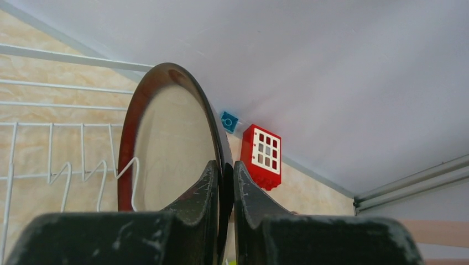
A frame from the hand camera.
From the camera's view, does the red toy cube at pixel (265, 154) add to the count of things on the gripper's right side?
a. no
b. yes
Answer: b. yes
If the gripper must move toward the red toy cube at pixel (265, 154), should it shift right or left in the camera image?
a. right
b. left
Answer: a. right
